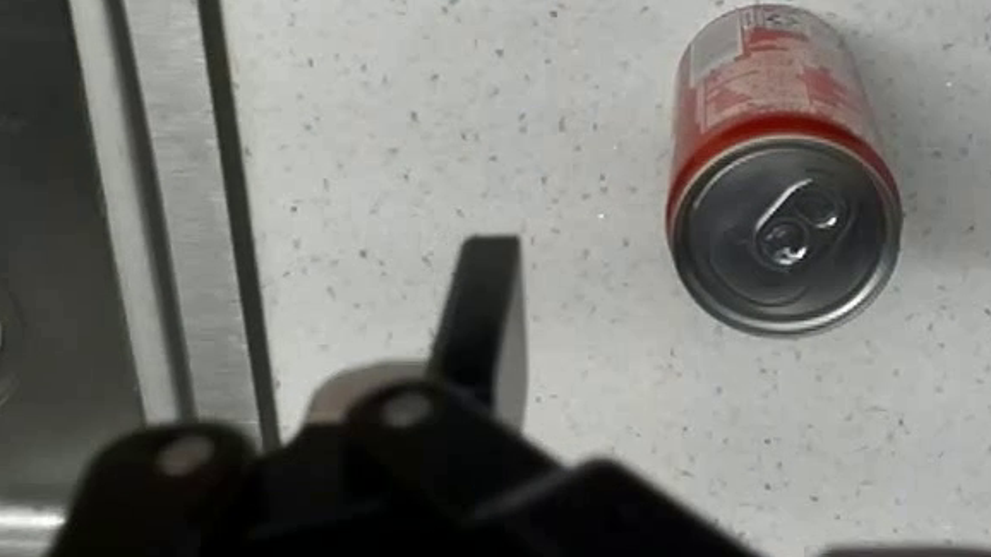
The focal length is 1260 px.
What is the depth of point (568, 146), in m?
0.411
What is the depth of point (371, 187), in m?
0.421
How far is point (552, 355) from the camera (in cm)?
44.1
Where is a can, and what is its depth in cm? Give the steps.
Pixel: (784, 197)
Opposite edges: (673, 162), (894, 178)
Apparent size = √((894 - 673)² + (178 - 162)²) = 222 px
Physical size ≈ 5.3 cm
Distance = focal length × physical size / apparent size = 1260 × 5.3 / 222 = 30.1 cm
